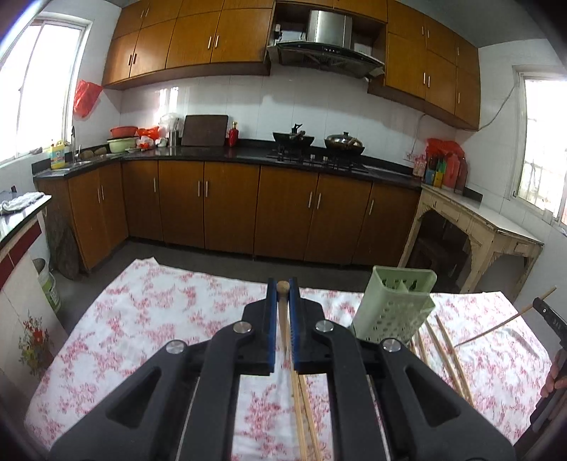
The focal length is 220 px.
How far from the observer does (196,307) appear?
1.186ft

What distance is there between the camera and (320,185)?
1345mm

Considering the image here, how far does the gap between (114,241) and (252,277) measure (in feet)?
3.746

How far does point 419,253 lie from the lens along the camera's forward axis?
125.9 centimetres

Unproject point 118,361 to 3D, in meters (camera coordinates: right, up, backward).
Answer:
(-0.248, -0.197, -0.211)

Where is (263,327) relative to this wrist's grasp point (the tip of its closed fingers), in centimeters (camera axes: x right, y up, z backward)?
(-0.7, -0.3, 5.1)

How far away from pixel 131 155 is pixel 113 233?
2.037 ft

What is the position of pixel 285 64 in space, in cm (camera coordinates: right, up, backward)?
(2.2, 139.7, -143.6)

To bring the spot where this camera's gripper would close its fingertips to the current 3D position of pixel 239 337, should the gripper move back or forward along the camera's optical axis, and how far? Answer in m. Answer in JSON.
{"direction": "back", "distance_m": 0.059}

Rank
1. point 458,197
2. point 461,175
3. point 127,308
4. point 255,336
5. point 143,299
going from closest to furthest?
point 255,336
point 127,308
point 143,299
point 458,197
point 461,175

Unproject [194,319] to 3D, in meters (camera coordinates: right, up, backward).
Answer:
(-0.154, -0.152, -0.334)

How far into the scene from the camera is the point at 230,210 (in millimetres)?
1429

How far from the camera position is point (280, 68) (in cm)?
146.8

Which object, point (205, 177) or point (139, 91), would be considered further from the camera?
point (139, 91)

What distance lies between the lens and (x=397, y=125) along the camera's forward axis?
5.314 feet

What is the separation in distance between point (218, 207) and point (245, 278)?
1.665 feet

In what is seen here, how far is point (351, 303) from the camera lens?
42.5cm

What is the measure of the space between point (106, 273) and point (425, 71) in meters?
2.839

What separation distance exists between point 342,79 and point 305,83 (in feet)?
1.087

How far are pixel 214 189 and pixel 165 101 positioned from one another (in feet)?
3.860

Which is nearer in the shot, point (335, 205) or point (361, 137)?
point (335, 205)

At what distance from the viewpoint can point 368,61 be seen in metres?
1.075

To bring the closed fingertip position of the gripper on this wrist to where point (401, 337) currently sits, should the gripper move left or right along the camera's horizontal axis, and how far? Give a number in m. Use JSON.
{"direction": "right", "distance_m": 0.204}

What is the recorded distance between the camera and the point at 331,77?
4.868 feet

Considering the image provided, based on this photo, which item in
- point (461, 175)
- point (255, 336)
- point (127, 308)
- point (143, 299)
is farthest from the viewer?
point (461, 175)

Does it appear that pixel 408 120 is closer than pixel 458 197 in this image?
No

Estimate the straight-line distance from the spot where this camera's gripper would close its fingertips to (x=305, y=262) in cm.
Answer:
153.3
